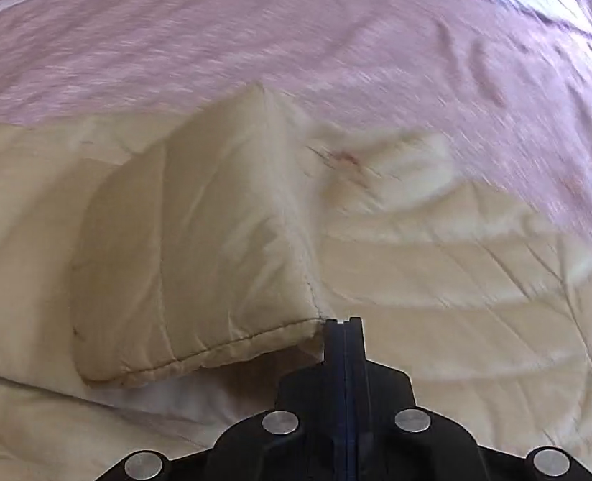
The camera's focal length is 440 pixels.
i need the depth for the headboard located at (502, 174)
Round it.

I can't find the headboard in this picture.

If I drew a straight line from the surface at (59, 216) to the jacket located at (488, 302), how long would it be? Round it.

0.25 metres.

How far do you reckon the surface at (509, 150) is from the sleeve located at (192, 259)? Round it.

0.37 metres.

